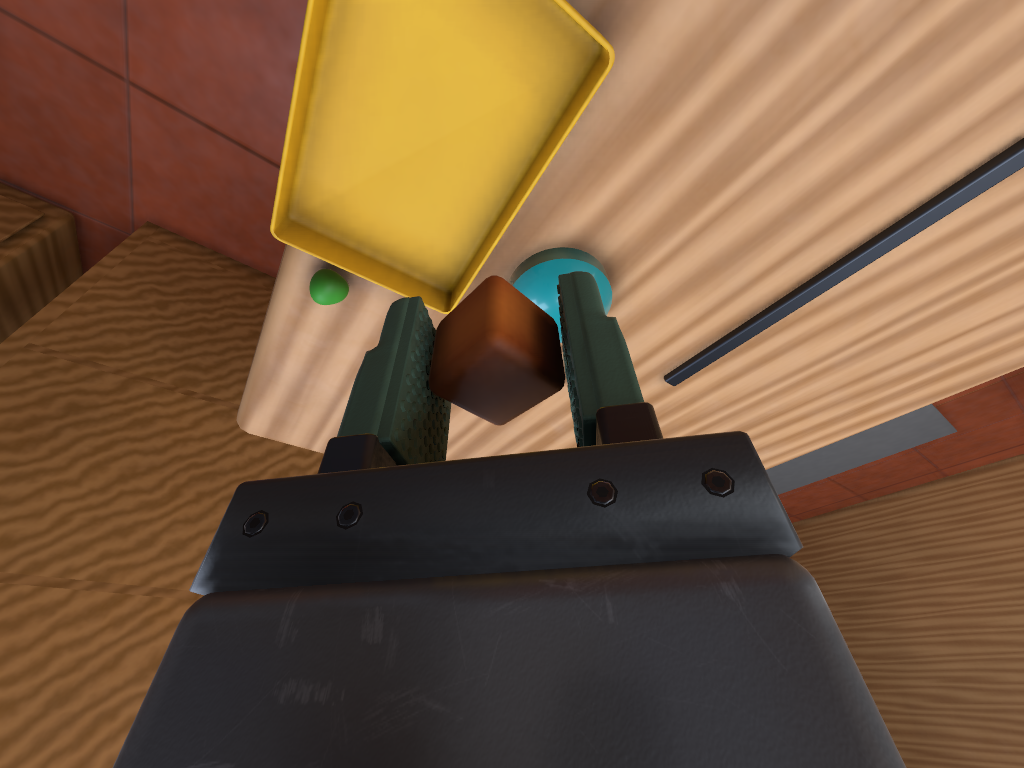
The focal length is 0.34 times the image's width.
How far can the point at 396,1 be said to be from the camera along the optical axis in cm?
21.7

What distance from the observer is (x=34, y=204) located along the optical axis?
103.0 centimetres

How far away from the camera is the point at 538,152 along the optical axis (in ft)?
0.900

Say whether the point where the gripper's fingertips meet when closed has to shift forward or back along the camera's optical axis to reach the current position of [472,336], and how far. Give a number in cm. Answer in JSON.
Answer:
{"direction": "back", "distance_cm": 3.1}

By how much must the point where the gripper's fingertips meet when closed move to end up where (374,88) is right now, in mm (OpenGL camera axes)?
(-84, 171, -117)

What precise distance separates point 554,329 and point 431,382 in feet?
0.134

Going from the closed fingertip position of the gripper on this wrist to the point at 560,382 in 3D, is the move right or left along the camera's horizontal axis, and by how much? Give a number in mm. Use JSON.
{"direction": "right", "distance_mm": 18}

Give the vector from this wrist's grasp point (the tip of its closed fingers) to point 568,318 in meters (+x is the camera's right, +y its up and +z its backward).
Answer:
(0.019, -0.001, 0.030)

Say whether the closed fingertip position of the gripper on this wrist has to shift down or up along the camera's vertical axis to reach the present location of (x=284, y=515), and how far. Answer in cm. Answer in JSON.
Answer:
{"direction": "down", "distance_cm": 4.2}

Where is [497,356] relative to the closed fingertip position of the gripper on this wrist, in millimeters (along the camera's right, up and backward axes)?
(1, -11, 34)

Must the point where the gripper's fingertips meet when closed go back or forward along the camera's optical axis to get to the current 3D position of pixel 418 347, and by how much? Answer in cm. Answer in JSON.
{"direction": "back", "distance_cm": 2.2}

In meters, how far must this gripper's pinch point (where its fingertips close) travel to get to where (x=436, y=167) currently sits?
0.215

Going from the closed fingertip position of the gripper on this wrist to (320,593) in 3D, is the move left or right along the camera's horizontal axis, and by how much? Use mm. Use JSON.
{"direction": "left", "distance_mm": 25}

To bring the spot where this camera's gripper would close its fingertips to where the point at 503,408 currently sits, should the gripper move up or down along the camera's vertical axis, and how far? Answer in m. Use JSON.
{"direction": "down", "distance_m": 0.025}

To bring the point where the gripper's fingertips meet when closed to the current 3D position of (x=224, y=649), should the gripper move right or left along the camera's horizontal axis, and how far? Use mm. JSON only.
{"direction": "left", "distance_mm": 37}

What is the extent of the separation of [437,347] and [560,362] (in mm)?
36

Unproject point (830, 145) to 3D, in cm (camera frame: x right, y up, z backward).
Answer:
(23.3, 17.5, -28.2)

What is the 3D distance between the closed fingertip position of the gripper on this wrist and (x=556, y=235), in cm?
23.3

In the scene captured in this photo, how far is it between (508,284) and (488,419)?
4.1 cm

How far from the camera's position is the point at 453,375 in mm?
102
